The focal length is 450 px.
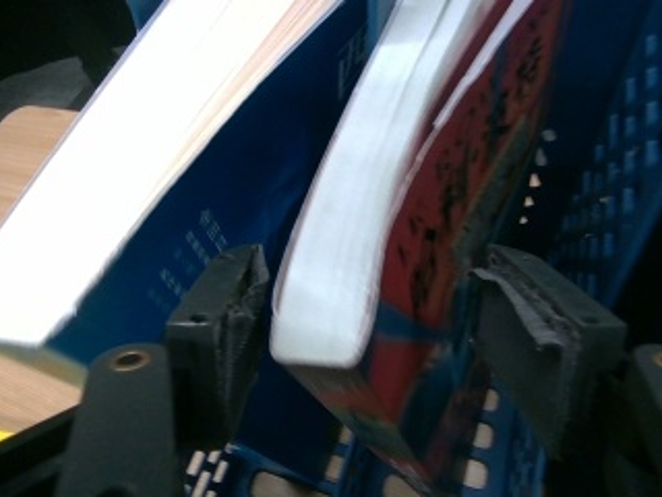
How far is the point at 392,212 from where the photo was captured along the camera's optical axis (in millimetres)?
94

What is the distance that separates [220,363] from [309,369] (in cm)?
1.5

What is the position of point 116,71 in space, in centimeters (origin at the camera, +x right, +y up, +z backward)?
(-6.3, 5.2, -13.2)

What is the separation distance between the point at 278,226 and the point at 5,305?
0.284ft

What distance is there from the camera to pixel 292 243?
91 mm

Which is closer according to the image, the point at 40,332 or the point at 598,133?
the point at 40,332

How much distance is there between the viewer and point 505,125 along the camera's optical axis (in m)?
0.16

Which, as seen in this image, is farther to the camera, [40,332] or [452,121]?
[452,121]

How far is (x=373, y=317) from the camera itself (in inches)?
3.37

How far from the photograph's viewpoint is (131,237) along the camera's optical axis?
98 millimetres

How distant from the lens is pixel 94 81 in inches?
60.95

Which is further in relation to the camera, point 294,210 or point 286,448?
point 286,448

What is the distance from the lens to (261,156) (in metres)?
0.13

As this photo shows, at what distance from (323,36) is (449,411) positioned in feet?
0.48

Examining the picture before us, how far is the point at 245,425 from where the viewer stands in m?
0.17

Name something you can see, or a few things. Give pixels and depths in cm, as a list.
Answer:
- blue-covered book (205, 187): 11.5 cm
- red-covered book (443, 249): 13.3 cm

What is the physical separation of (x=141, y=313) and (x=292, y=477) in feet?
0.72

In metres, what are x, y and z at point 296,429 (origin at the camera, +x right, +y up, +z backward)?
(-0.017, -0.090, -0.223)
